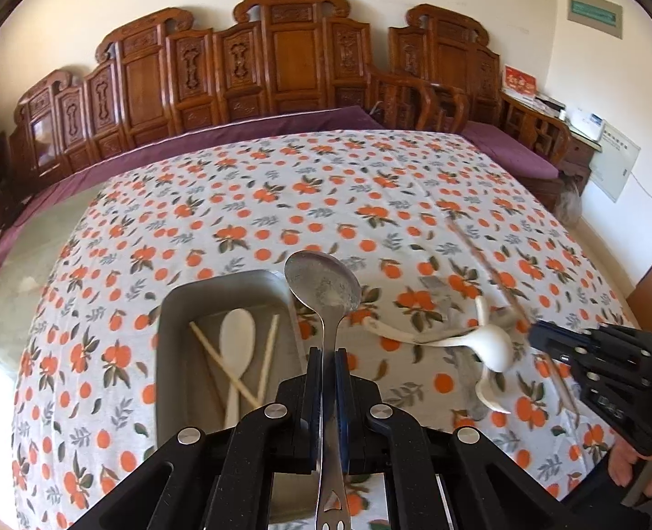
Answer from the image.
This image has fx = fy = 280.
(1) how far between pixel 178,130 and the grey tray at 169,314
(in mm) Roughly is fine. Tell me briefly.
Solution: Approximately 1194 millimetres.
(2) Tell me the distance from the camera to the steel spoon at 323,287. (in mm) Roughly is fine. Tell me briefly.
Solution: Somewhere near 135 millimetres.
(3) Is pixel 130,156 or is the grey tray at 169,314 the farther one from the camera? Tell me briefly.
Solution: Pixel 130,156 lies farther out.
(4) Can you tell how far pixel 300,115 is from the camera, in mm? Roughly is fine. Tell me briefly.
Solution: Approximately 1088 millimetres.
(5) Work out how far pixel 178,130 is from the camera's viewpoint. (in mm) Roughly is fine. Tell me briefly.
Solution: Estimated at 1058 millimetres.
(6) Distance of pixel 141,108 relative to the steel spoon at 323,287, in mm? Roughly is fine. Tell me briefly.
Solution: The distance is about 1405 millimetres.
